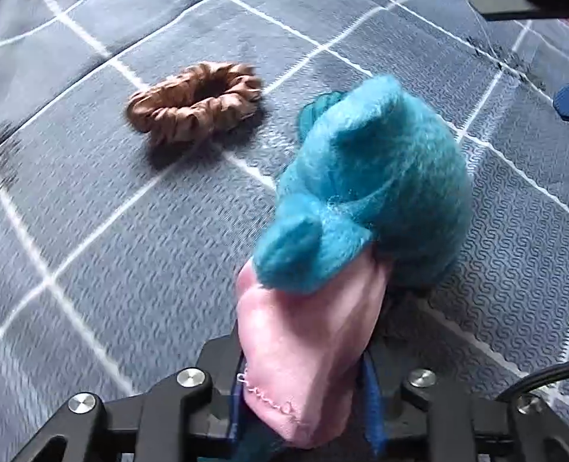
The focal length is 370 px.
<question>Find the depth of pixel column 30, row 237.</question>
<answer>5.9in</answer>
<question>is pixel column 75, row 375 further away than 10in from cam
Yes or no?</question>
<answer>No</answer>
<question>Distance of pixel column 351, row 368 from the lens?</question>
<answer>3.7in</answer>
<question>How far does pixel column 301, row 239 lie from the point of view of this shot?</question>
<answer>3.4in</answer>
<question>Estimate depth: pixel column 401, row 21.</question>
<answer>9.6in</answer>
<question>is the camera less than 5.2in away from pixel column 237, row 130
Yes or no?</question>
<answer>No</answer>
